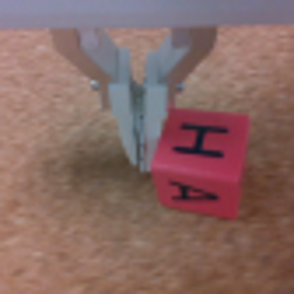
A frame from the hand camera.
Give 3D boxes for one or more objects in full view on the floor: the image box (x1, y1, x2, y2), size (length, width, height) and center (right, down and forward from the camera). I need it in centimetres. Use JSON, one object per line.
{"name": "red letter cube", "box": [150, 108, 248, 217], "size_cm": [3.6, 3.0, 4.0], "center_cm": [2.5, 0.9, 16.3]}

